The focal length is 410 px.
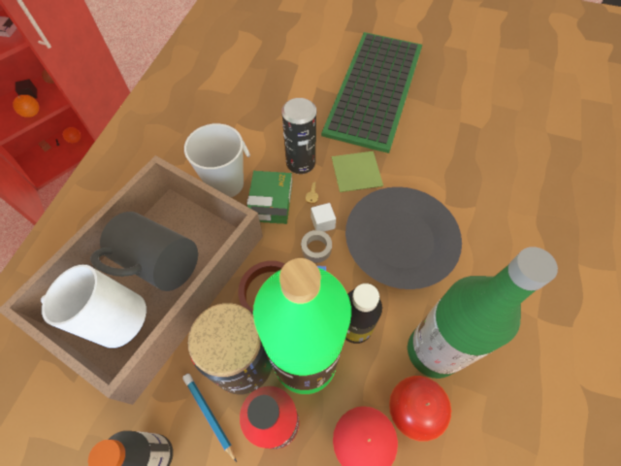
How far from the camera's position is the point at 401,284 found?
0.611 m

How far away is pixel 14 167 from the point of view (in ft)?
5.386

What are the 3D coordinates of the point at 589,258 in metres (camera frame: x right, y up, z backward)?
(0.441, -0.041, -0.649)

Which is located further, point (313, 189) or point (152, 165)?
point (313, 189)

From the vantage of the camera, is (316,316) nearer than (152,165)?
Yes

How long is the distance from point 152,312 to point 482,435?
48.4 centimetres

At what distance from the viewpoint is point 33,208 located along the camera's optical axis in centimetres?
161.6

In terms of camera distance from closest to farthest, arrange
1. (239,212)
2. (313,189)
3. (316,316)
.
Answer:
(316,316) < (239,212) < (313,189)

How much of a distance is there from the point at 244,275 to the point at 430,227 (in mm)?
309

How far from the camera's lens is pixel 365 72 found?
82.5 centimetres

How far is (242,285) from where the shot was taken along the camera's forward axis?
0.602 meters

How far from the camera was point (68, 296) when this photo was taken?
509 millimetres

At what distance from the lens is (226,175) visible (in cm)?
63.4

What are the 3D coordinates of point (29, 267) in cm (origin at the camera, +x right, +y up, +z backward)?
(-44.0, -5.4, -64.2)

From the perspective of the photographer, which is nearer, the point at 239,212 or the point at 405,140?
the point at 239,212

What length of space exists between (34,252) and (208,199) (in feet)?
0.960

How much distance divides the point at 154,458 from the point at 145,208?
37.8cm

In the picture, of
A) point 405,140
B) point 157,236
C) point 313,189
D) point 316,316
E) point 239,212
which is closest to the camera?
point 316,316

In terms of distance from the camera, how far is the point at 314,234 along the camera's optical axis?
0.648 metres

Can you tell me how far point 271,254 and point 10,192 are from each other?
130.8cm

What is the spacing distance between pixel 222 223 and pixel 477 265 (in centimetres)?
41.4

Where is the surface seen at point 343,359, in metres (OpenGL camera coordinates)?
(0.046, -0.178, -0.576)

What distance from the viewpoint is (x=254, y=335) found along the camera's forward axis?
45.0cm
